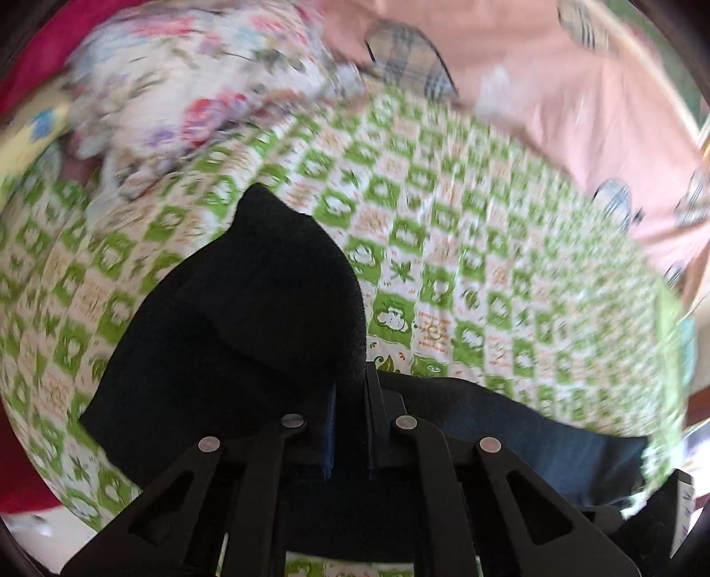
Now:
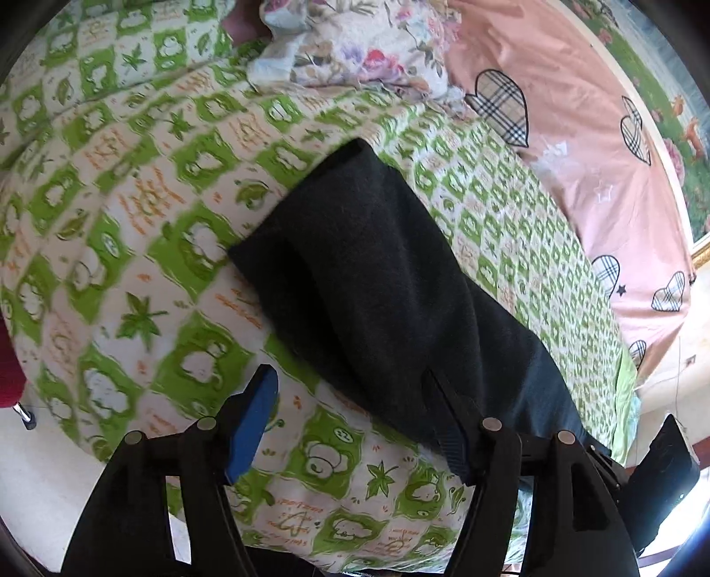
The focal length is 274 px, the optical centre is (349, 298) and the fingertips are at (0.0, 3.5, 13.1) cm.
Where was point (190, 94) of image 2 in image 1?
[49, 286]
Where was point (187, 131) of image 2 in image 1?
[56, 326]
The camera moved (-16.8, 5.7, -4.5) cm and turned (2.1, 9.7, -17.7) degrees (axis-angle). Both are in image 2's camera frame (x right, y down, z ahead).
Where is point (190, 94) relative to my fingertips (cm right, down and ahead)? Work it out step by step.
In image 1: (49, 286)
Lens distortion: too large to triangulate
Depth by eye ≈ 13.9 cm
Right of the camera ≈ -12.2 cm
Down from the camera ≈ -15.6 cm
From the fingertips = (right, down, depth) - fingertips = (-12.2, -15.6, 13.9) - (0.0, 3.5, 13.1) = (-12.2, -19.1, 0.8) cm
Between the fingers? no
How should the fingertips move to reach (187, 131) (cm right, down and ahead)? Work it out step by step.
In image 1: (56, 326)
Lens distortion: too large to triangulate
Depth by eye ≈ 13.4 cm
Right of the camera ≈ -10.8 cm
Down from the camera ≈ -11.2 cm
From the fingertips = (right, down, depth) - fingertips = (-10.8, -11.2, 13.4) - (0.0, 3.5, 13.1) = (-10.8, -14.7, 0.3) cm
Between the fingers? no
